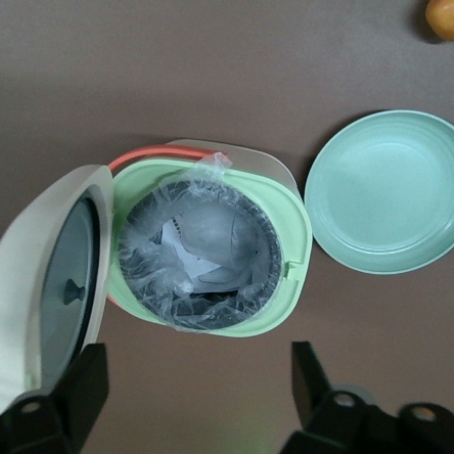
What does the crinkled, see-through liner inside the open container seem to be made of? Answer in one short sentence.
It seems to be made of thin clear plastic.
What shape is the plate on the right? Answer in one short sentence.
The plate is round.
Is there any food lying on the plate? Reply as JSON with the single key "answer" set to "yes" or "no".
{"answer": "no"}
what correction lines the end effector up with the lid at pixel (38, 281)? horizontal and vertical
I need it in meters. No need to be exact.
Lining up the fingers on the lid at pixel (38, 281) means moving them 0.08 m left and 0.01 m up.
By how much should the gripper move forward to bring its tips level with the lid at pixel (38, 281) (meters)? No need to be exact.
Counting only the direction the gripper points, the lid at pixel (38, 281) is ahead of the jaw tips by 0.04 m.
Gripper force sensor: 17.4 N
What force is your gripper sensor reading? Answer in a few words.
17.4 N
